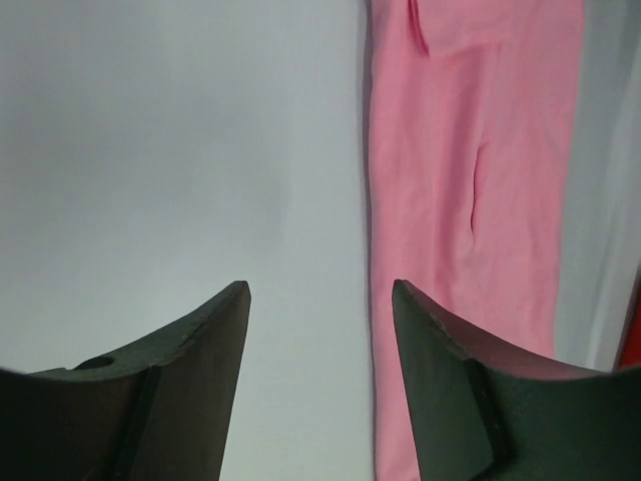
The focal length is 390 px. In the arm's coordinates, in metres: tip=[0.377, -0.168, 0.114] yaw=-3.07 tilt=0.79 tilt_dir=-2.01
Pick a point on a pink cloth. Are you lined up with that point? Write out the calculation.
Pink cloth: pixel (471, 200)
Spot straight below the gripper: (251, 241)
Gap right in the image: about 0.175 m
Gap up in the image: about 0.013 m
Image right, in the arm's axes = (cos(yaw), sin(yaw)) = (cos(-3.07), sin(-3.07)) = (-0.997, -0.072)
Image up, in the arm's axes = (-sin(yaw), cos(yaw)) = (0.072, -0.997)
Move = gap right * image right + gap up * image up = 0.175 * (-0.997, -0.072) + 0.013 * (0.072, -0.997) = (-0.174, -0.026) m
Target = tip + move = (0.377, -0.168) + (-0.174, -0.026) = (0.203, -0.194) m
Length of the move = sqrt((-0.174)^2 + (-0.026)^2) = 0.176 m
Lined up (within 0.02 m)? 0.176 >= 0.02, so no
